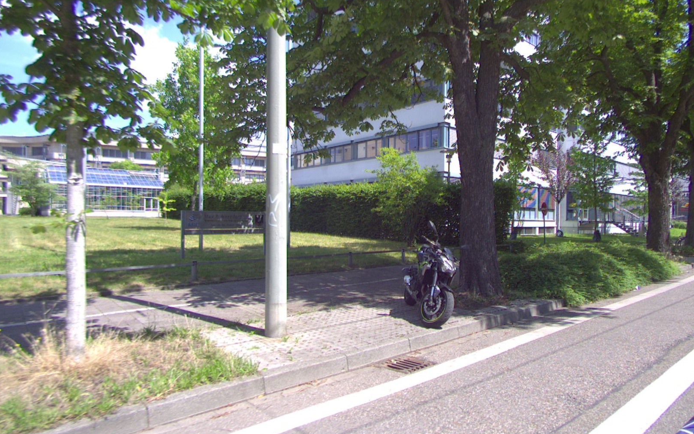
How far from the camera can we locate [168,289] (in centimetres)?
826

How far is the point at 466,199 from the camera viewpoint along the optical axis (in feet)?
26.2

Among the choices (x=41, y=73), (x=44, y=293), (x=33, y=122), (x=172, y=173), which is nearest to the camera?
(x=41, y=73)

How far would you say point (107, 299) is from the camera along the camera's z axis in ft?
24.5

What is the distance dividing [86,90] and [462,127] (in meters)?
6.00

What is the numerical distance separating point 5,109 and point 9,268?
7.65m

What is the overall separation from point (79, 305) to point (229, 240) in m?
13.1

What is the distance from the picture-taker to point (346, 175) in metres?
34.0

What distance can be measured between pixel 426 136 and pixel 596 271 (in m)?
19.9

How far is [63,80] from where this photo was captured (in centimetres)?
387

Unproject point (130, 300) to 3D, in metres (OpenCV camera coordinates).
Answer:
(-3.75, 1.39, 7.42)

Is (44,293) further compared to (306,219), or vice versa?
(306,219)

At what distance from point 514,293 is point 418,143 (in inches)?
845

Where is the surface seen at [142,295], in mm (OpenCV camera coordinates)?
(-3731, 1379, 7838)

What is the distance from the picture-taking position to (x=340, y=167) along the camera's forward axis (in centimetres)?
3457

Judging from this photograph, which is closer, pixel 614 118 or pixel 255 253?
pixel 255 253

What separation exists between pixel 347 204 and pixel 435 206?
6.11 m

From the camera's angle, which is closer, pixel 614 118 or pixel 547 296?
pixel 547 296

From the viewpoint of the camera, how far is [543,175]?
114ft

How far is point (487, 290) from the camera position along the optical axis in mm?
7638

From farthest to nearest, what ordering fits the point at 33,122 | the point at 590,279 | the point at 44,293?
the point at 590,279
the point at 44,293
the point at 33,122

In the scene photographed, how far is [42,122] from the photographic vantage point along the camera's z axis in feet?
13.0

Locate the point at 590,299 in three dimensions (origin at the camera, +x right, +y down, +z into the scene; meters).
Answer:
(4.84, 1.57, 8.45)
